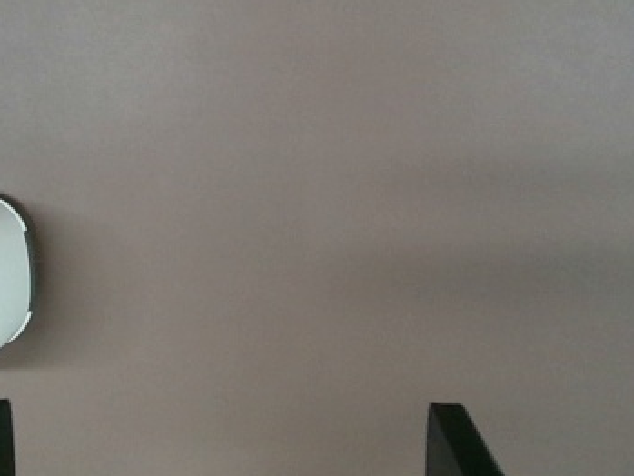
**Question:** From the camera, how far is the spot at <204, 353>?
**Answer:** The depth is 60.5 cm.

**Question:** Estimate how far from the lens the spot at <407, 422> is.
**Answer:** I'd say 62.7 cm.

**Question:** What depth would a depth sensor at the camera report for the spot at <108, 195>?
**Answer:** That's 57.7 cm.

**Question:** Could you estimate how far the spot at <220, 66> is from the camera?
**Answer:** About 56.5 cm.

